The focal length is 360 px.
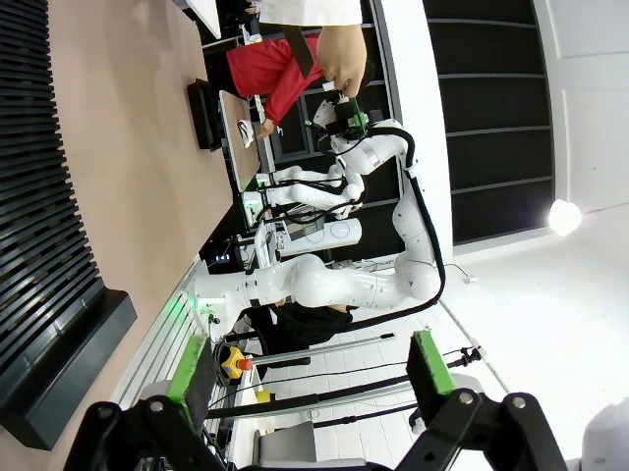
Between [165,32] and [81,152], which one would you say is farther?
[165,32]

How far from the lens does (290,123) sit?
4.719 metres

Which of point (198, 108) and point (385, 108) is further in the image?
point (385, 108)

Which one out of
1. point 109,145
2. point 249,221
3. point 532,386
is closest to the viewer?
point 109,145

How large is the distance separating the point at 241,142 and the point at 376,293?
63.88 inches

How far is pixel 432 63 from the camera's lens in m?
4.190

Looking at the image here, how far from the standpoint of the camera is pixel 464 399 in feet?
0.311

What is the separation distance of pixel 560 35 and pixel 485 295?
4149 mm

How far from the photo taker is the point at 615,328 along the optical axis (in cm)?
292.1

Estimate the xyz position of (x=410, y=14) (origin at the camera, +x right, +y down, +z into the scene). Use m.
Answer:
(1.273, -3.002, 3.929)

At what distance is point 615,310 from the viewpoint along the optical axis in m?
3.151

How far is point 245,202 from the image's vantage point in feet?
6.473

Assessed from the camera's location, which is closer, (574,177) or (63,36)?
(63,36)

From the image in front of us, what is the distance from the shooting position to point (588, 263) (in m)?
4.172

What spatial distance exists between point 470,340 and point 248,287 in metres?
3.290

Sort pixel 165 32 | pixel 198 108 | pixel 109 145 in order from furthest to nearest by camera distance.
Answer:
1. pixel 198 108
2. pixel 165 32
3. pixel 109 145

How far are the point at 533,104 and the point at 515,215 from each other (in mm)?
1871

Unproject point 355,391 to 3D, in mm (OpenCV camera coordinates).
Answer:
(89, 324, 719)

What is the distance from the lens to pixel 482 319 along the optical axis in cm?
383.9

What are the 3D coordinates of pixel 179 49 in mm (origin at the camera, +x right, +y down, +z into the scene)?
(-321, -456, 722)

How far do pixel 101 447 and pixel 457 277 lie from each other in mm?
5178

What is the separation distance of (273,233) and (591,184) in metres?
4.816

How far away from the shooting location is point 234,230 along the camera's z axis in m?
2.020
